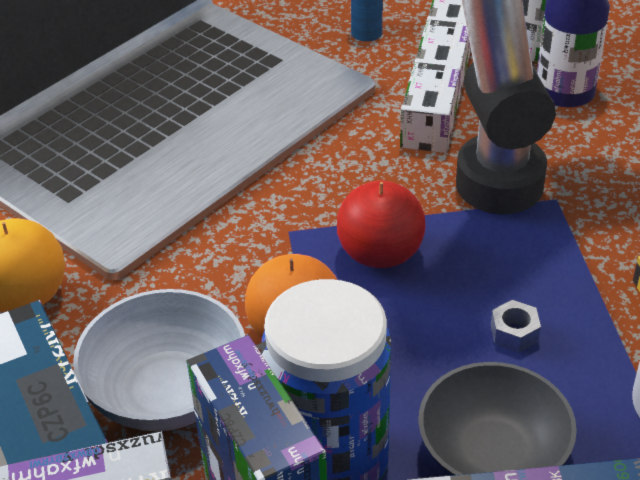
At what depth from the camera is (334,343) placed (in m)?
0.655

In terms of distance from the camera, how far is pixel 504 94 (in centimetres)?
85.9

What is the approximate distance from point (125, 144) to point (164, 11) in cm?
19.3

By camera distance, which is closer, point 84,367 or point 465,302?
point 84,367

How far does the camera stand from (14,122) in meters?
1.027

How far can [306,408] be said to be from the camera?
2.186 ft

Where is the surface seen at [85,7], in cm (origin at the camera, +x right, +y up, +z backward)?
(-21.9, 21.7, -106.9)

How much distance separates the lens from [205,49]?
1.102 m

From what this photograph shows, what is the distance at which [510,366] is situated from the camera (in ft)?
2.553

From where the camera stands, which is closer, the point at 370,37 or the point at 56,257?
the point at 56,257

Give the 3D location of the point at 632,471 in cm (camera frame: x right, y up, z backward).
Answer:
(18.8, -13.9, -68.8)

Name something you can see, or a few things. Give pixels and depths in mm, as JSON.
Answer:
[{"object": "jar", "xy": [335, 371], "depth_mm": 646}, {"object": "box", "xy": [436, 79], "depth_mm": 1005}]

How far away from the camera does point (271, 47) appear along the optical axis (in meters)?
1.103

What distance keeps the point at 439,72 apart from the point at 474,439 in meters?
0.373

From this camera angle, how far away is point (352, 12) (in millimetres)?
1115

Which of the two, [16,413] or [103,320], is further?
[103,320]

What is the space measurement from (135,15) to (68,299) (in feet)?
1.134

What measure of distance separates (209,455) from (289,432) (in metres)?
0.090
